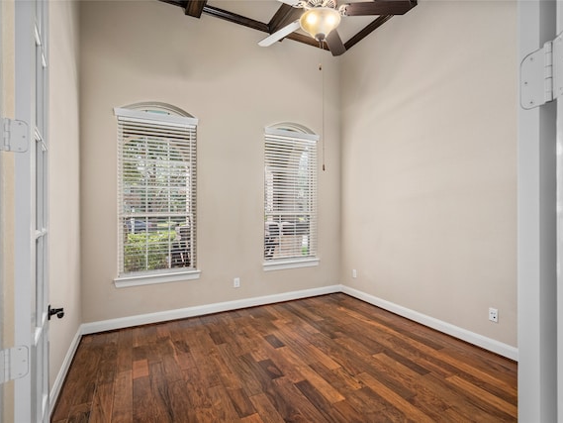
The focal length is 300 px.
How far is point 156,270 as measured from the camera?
3.42 m

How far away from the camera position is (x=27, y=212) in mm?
967

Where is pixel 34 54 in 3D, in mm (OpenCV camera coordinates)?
(-833, -526, 1023)

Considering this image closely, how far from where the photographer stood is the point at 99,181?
3.13 m

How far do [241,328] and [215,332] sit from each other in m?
0.28

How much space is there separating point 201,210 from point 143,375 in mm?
1792

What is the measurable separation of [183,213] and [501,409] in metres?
3.24

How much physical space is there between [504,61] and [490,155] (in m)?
0.78

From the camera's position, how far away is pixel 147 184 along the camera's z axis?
11.0 feet

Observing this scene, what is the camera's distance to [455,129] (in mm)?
2945

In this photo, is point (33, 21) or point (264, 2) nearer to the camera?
point (33, 21)

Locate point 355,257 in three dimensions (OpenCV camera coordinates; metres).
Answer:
(1.05, 0.64, 4.27)

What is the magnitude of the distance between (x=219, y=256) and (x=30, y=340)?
2.76m

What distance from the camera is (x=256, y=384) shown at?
7.18 ft

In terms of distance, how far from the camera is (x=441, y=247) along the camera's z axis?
121 inches

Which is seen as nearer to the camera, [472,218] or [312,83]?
[472,218]

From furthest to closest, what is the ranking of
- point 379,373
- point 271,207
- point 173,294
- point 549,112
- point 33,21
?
1. point 271,207
2. point 173,294
3. point 379,373
4. point 33,21
5. point 549,112

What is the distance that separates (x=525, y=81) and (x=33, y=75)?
1.36 meters

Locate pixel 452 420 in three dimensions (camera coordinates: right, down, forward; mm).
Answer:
(1022, 1246, 1799)

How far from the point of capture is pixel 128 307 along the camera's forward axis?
10.7 ft

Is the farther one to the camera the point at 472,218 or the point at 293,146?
the point at 293,146

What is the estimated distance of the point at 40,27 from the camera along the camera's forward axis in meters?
1.30

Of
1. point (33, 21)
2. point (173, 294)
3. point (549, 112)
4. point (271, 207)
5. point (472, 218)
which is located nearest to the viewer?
point (549, 112)
